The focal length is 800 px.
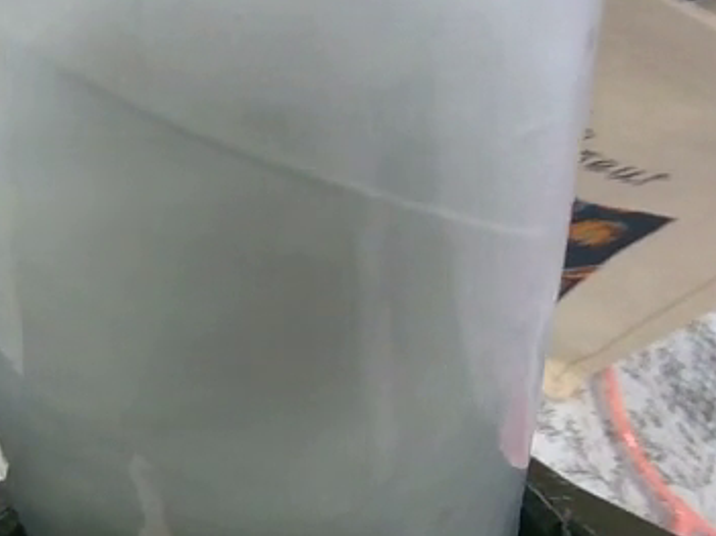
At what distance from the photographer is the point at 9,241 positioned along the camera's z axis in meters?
0.059

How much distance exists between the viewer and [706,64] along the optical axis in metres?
0.251

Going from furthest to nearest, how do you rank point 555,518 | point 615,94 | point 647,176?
point 647,176 → point 615,94 → point 555,518

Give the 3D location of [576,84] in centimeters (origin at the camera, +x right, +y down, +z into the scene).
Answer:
(1.8, -1.5, 7.1)

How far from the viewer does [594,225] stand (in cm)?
35.7

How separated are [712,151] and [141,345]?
0.276m

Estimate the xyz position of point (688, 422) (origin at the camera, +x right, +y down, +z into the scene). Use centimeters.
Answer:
(20.9, 9.9, 51.8)

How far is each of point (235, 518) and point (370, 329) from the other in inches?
0.84

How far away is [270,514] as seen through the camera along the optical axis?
0.228 feet

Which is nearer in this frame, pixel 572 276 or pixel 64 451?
pixel 64 451

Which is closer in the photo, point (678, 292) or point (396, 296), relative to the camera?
point (396, 296)

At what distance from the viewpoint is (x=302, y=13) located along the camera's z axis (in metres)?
0.054

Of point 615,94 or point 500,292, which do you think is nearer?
point 500,292

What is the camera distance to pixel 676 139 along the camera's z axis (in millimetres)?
289

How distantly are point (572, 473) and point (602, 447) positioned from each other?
30 mm

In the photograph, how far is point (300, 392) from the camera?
66mm

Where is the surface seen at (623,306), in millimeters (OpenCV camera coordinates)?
(132, 20, 412)

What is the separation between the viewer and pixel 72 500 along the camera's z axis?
0.073m

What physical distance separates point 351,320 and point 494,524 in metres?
0.040

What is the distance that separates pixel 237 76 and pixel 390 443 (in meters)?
0.034

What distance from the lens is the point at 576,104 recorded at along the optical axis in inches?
2.86

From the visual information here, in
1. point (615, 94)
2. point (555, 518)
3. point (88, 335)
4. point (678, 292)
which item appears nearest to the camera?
point (88, 335)

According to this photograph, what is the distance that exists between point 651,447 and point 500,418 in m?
0.457
